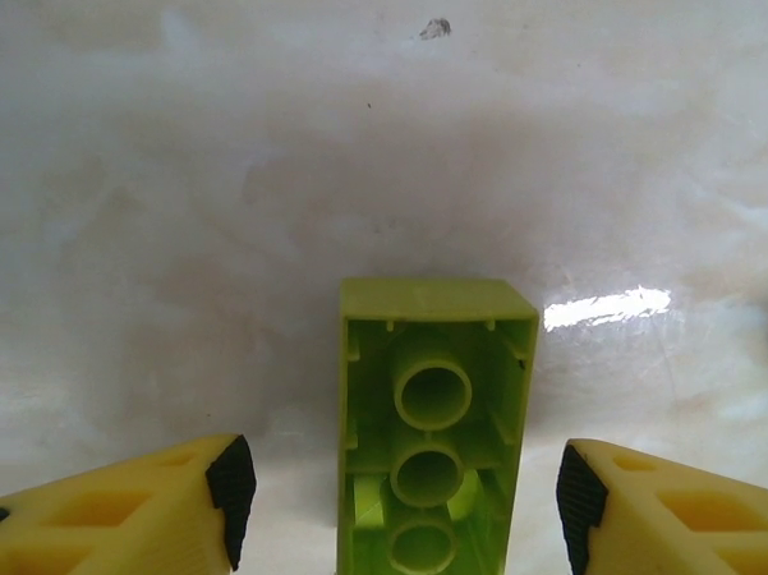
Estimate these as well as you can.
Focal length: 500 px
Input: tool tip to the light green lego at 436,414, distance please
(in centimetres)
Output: 1.2 cm
